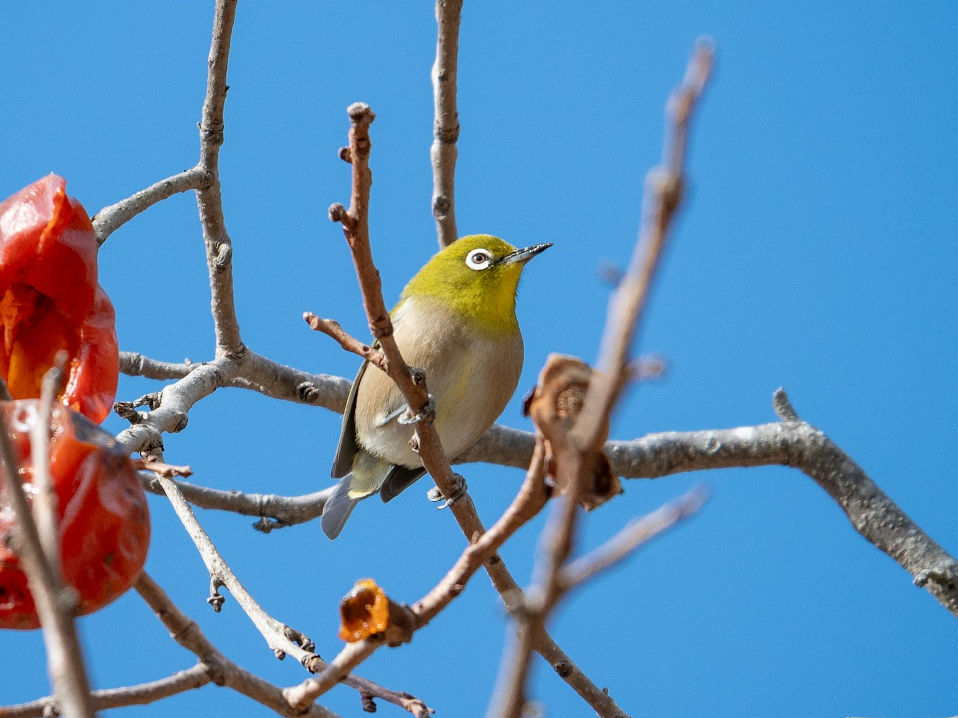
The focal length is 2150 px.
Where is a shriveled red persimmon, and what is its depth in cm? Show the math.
Location: (30, 302)
Endpoints: (30, 397), (38, 181)
Size in pixels = √((38 − 30)² + (397 − 181)²) = 216 px
True size ≈ 6.4 cm
Distance = focal length × true size / size in pixels = 2150 × 6.4 / 216 = 63.7 cm
